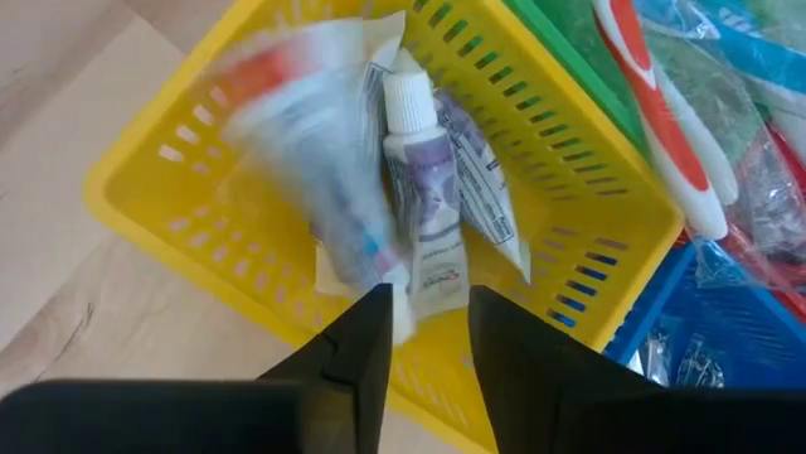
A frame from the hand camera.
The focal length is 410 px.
how wide the white cap at (407, 86) is (m)?

0.016 metres

Out of the yellow tray and the small white toothpaste tube at (418, 149), which is closer in?

The small white toothpaste tube

how far is it the white cap at (407, 86) to the yellow tray at (600, 221)
Measure in m.

0.098 metres

Camera distance of the white cap at (407, 86) (m)?

0.133 metres

